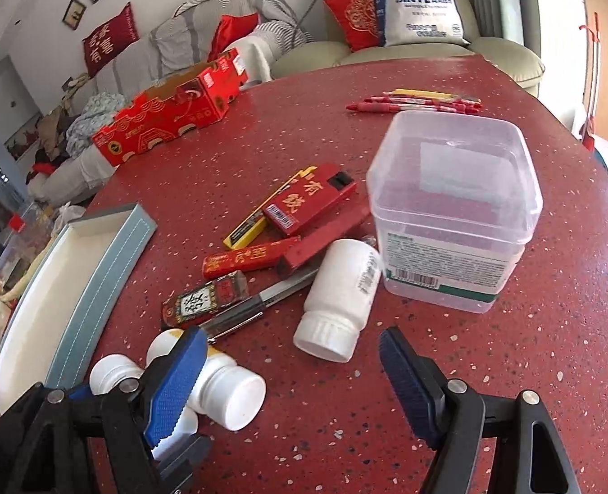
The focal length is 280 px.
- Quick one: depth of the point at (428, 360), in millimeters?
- approximately 83 millimeters
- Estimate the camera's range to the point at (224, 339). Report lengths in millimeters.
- approximately 161 millimeters
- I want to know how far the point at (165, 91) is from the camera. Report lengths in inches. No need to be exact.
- approximately 22 inches
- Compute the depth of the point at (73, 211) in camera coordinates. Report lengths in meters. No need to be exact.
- approximately 0.64 meters
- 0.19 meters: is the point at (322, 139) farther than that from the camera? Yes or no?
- yes
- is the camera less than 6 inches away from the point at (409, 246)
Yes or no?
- yes
